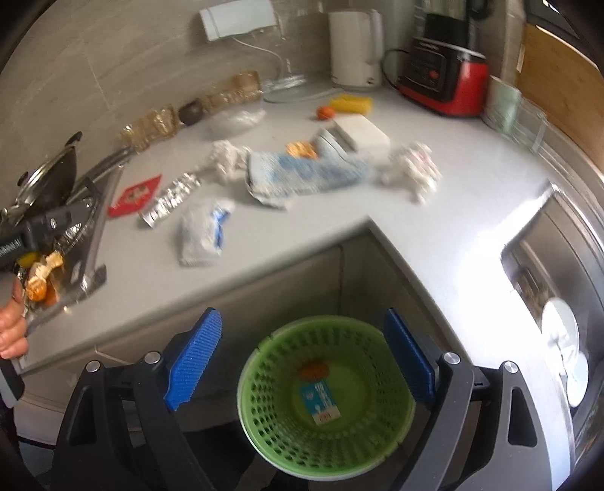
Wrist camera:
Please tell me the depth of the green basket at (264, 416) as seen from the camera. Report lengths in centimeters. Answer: 33.8
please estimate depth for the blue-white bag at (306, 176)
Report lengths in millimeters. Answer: 295
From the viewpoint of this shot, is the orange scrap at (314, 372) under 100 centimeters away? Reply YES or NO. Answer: YES
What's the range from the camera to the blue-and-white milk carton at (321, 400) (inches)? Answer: 18.3
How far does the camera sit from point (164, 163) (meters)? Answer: 0.424
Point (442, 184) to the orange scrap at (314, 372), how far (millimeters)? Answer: 476
